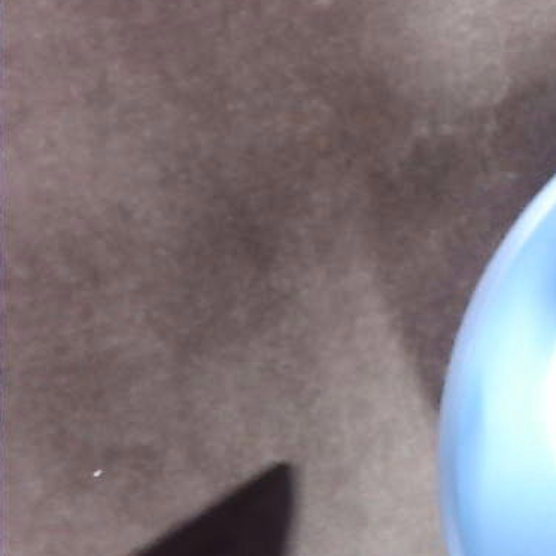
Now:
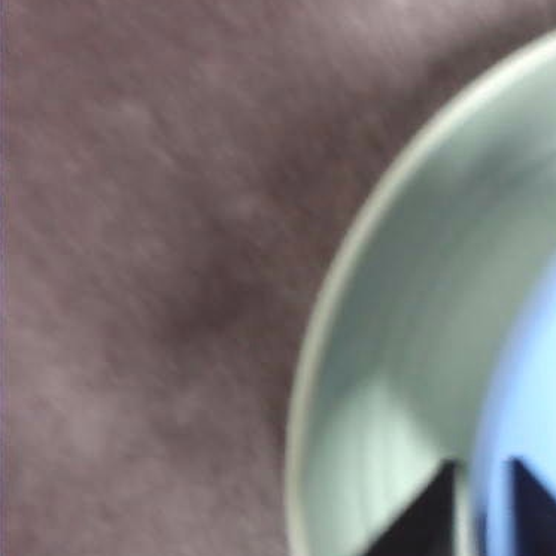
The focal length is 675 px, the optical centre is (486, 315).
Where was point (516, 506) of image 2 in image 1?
on the gripper
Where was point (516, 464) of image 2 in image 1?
on the gripper
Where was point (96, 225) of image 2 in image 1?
out of view
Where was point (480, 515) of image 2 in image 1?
moved
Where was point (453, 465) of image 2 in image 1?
on the gripper
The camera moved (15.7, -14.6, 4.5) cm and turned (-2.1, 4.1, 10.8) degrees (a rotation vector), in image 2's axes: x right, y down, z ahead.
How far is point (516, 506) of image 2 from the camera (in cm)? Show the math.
Match in image 1: it moves with the camera, so can't triangulate
Depth ~ 10.3 cm
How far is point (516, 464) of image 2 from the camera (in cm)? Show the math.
Match in image 1: it moves with the camera, so can't triangulate
Depth ~ 11.7 cm
